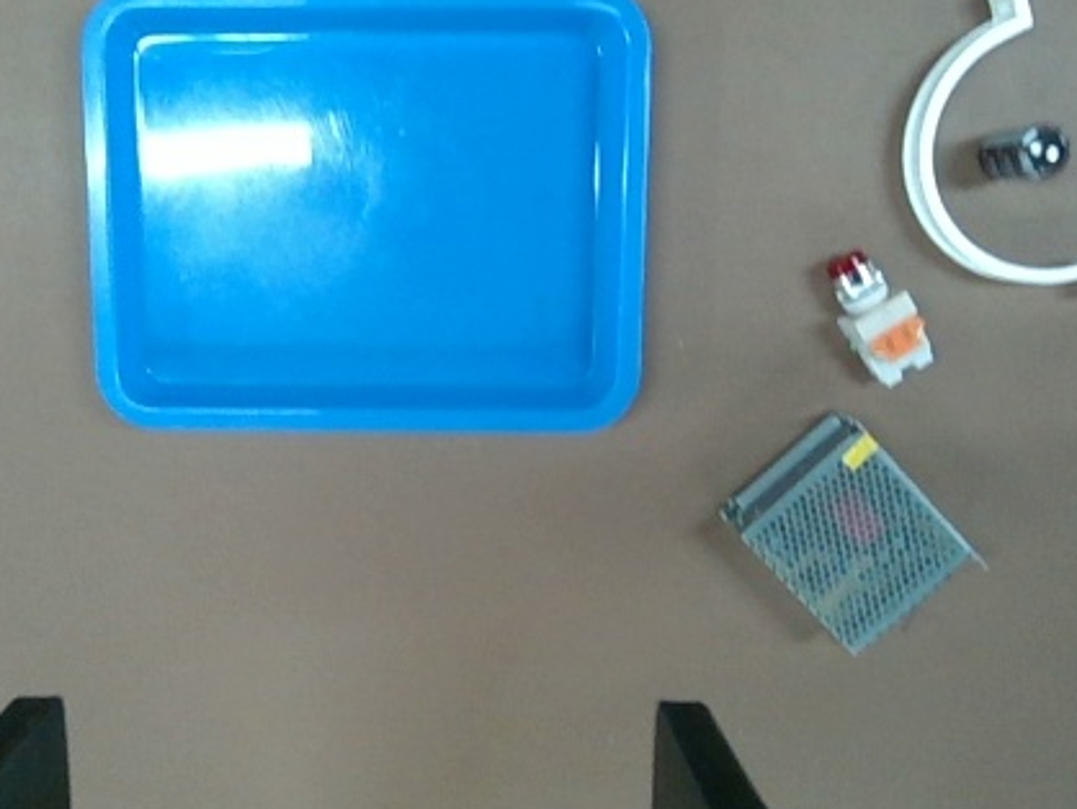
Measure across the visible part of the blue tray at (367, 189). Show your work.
Actual size ≈ 33.5 cm
Edge pixels: (91, 206), (645, 206)
Size in the image = 645 - 91 = 554 px
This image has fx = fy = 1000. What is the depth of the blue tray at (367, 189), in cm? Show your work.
Depth = focal length * actual size / size in the image = 1000 * 33.5 / 554 = 60.5 cm
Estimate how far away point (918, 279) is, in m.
0.628
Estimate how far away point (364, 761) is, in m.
0.678
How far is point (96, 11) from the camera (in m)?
0.584
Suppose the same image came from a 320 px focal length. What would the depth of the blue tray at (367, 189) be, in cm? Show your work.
Depth = focal length * actual size / size in the image = 320 * 33.5 / 554 = 19.4 cm
